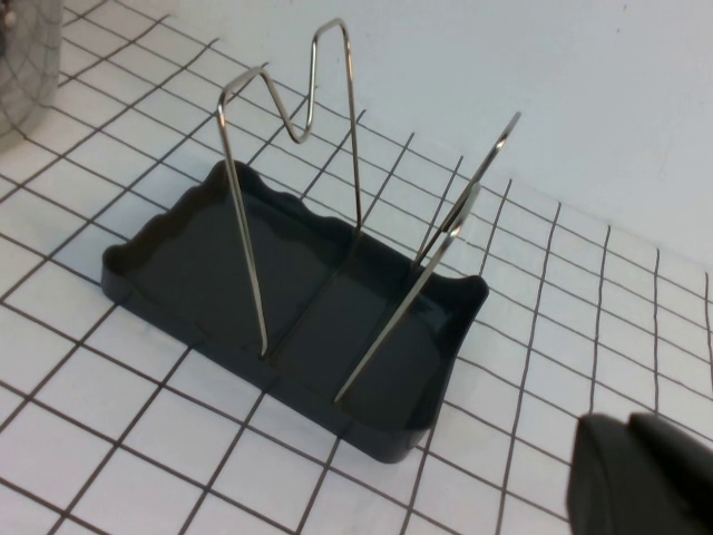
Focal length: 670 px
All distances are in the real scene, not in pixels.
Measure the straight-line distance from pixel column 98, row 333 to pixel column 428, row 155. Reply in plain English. 33.9 cm or so.
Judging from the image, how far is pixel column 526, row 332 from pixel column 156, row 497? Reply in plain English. About 27.9 cm.
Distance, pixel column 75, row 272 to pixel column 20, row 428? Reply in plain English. Around 10.2 cm.
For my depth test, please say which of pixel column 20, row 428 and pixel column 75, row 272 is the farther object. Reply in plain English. The farther one is pixel column 75, row 272.
